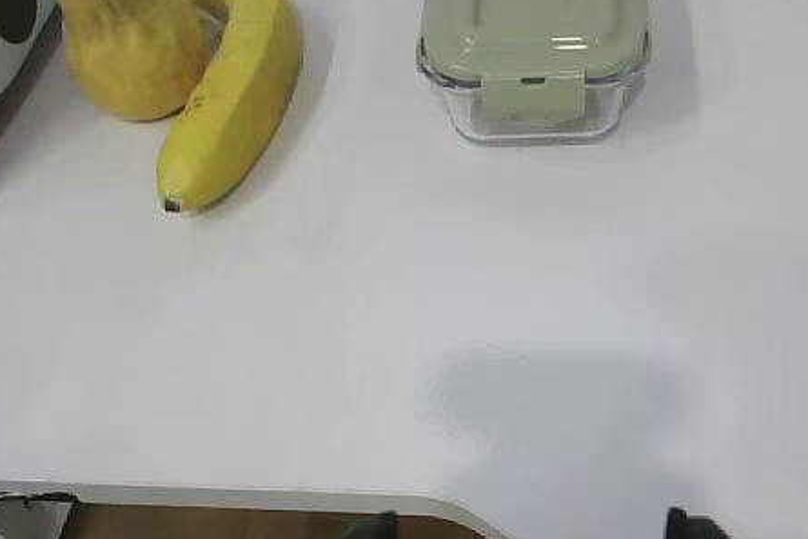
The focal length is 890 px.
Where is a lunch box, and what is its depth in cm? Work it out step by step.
Pixel: (534, 58)
Endpoints: (418, 67), (647, 67)
Span in pixels = 647 − 418 = 229 px
Real span ≈ 10.3 cm
Distance from the camera = focal length × real span / span in pixels = 890 × 10.3 / 229 = 40.0 cm
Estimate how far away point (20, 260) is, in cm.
41.9
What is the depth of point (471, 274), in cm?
40.1
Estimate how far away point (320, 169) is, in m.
0.443
